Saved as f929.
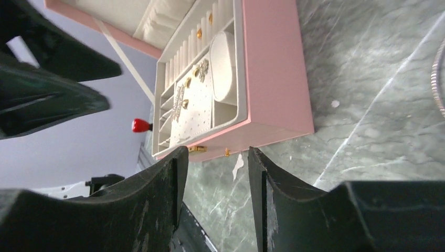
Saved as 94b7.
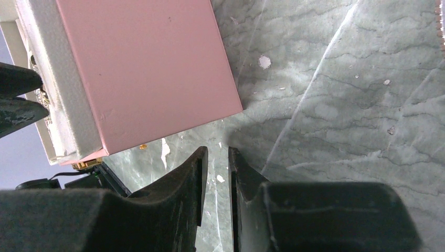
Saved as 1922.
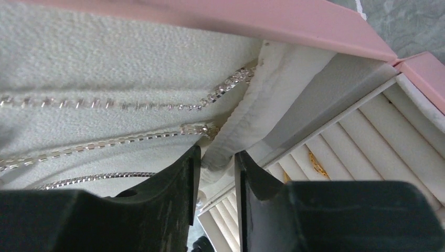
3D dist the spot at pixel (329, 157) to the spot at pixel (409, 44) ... 9.4 cm
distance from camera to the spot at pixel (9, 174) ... 8.8 cm
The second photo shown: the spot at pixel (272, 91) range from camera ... 12.0 cm
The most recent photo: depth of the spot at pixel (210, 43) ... 7.1 cm
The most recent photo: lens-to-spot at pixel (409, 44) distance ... 14.8 cm
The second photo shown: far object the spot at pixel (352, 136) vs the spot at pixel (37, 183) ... The spot at pixel (37, 183)
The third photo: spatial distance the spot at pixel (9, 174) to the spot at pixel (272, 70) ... 11.0 cm
